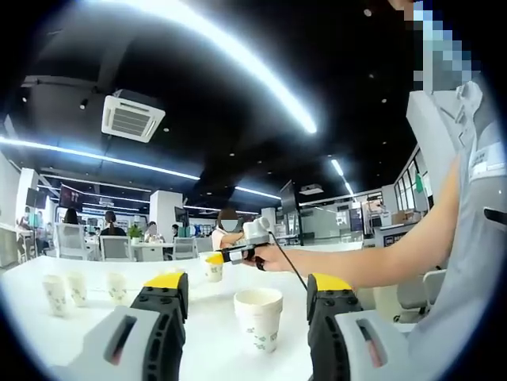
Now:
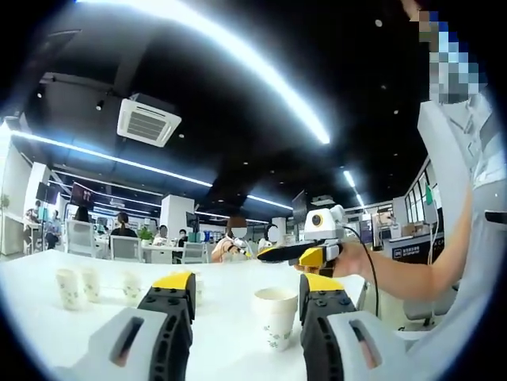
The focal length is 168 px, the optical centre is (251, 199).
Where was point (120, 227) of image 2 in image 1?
[109, 227]
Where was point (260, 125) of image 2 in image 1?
[245, 116]
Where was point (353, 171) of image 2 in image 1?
[341, 160]
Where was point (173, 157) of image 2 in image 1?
[159, 152]
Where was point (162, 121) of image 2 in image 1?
[146, 115]
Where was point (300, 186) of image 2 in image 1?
[288, 175]
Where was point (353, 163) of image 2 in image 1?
[341, 152]
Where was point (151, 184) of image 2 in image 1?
[139, 181]
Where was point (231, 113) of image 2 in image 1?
[216, 105]
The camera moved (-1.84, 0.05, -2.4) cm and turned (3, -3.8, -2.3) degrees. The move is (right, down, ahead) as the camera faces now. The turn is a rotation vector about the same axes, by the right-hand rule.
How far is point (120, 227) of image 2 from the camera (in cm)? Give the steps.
Match in image 1: (109, 227)
Lens distortion: too large to triangulate
Depth by eye ≈ 176.0 cm
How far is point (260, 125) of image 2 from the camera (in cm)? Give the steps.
Match in image 1: (245, 116)
Lens distortion: too large to triangulate
Depth by eye ≈ 247.7 cm
